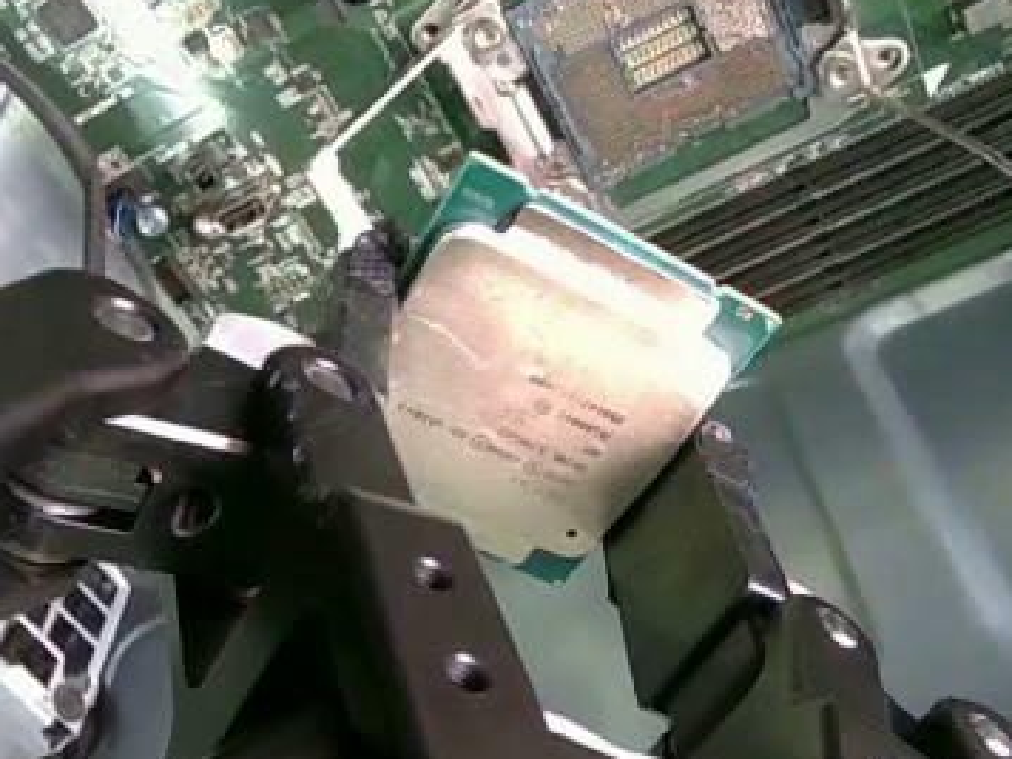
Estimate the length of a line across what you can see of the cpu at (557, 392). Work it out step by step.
Real size ≈ 4.2 cm
Opposite edges: (398, 305), (672, 456)
Size in pixels = √((672 − 398)² + (456 − 305)²) = 313 px
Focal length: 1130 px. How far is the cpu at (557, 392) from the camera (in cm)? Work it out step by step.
Depth = focal length × real size ÷ size in pixels = 1130 × 4.2 ÷ 313 = 15.2 cm
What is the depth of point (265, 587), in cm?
9.9
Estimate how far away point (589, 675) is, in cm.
25.7
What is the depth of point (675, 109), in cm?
27.3
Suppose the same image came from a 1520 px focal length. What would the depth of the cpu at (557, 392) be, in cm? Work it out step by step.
Depth = focal length × real size ÷ size in pixels = 1520 × 4.2 ÷ 313 = 20.4 cm
